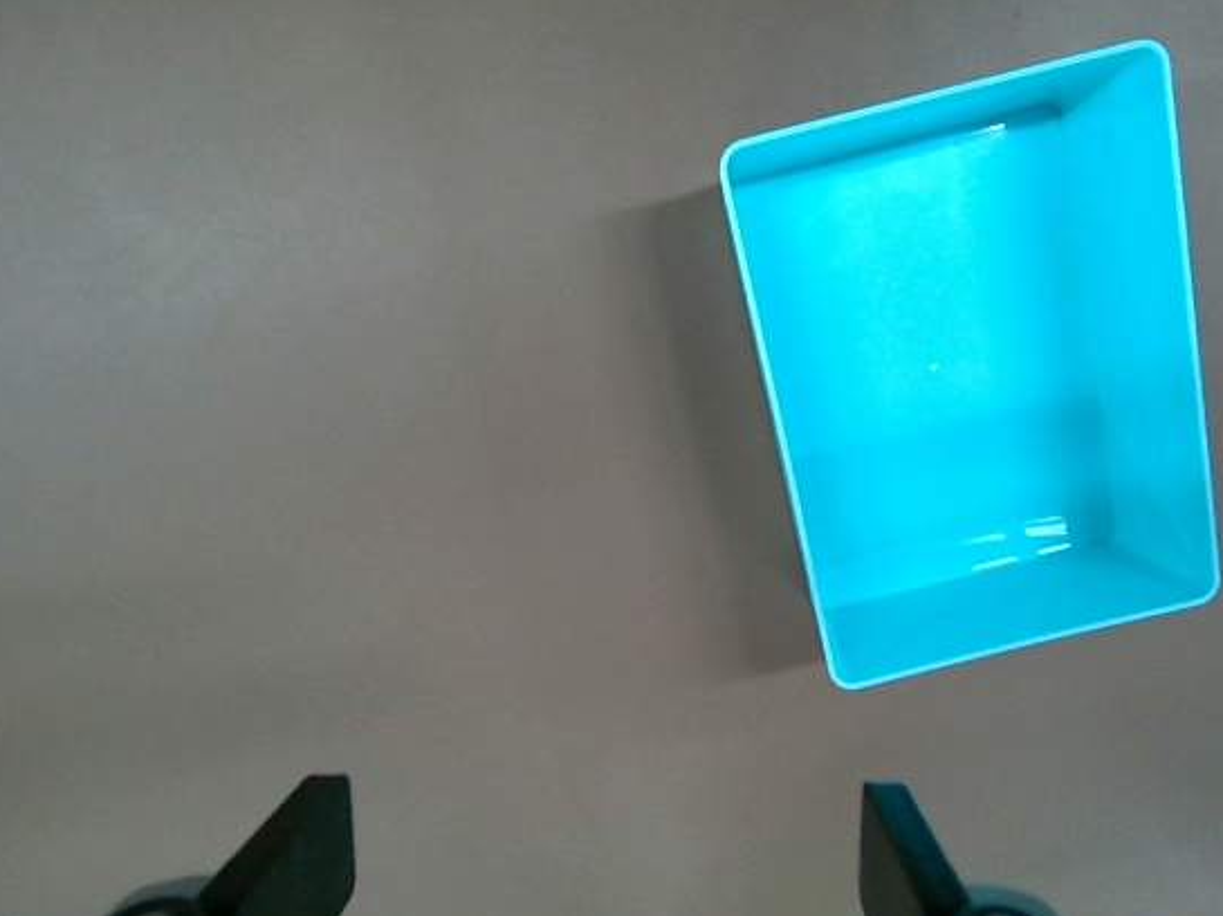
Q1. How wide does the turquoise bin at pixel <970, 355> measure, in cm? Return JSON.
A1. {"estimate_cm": 25.1}

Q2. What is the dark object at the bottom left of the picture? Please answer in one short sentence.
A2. It is one of the gripper's fingers.

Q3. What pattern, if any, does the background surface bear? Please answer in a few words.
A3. No pattern; it is plain.

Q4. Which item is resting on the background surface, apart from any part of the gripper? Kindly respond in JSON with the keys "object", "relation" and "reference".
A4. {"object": "bright blue bin", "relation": "on", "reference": "grey-brown surface"}

